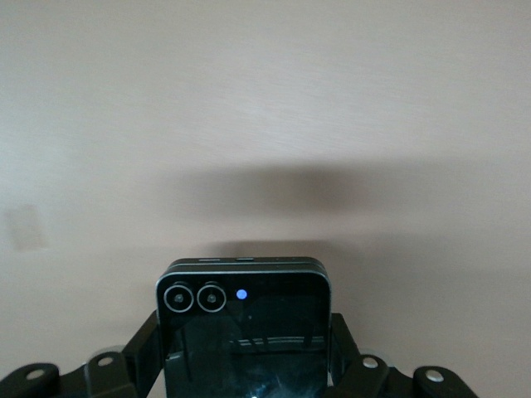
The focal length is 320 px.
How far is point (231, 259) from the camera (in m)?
0.139
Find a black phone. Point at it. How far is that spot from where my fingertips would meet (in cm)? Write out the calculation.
Where the fingertips would meet: pixel (247, 324), depth ≈ 16.4 cm
Black phone: pixel (244, 322), depth ≈ 13.0 cm
Forward = object depth - fingertip depth = 13.0 - 16.4 = -3.4 cm
Right of the fingertips ≈ 0.1 cm
Down from the fingertips ≈ -1.3 cm
Straight-line distance = √(forward² + right² + down²) = √((-3.4)² + 0.1² + (-1.3)²) = 3.6 cm
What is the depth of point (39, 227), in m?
0.211
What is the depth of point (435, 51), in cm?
16.9
